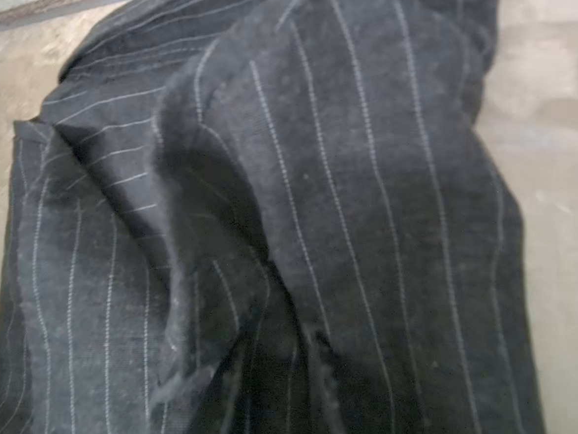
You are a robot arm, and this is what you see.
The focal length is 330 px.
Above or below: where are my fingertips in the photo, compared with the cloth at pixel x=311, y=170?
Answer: Below
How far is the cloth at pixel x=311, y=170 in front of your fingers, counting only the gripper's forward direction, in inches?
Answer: 0.9 in
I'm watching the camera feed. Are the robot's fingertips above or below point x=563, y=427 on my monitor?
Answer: Above
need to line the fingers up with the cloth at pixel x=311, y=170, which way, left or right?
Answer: Right
